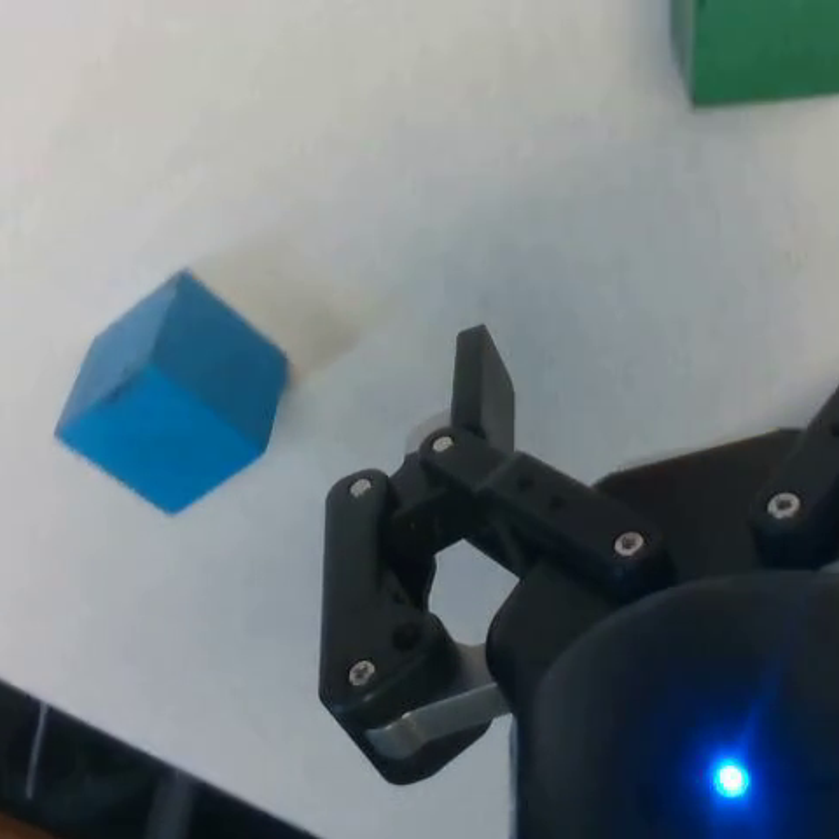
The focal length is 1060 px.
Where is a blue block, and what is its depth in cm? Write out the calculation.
Position in the image: (179, 385)
Edges: (112, 474), (242, 321)
Size in the image = sqrt((242 - 112)^2 + (474 - 321)^2) = 201 px
Real size: about 6.7 cm
Depth = focal length * real size / size in the image = 1060 * 6.7 / 201 = 35.3 cm
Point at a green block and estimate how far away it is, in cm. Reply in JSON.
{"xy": [747, 51], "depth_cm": 26.1}
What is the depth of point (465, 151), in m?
0.33
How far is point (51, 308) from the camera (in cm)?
37.2
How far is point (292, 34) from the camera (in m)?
0.31
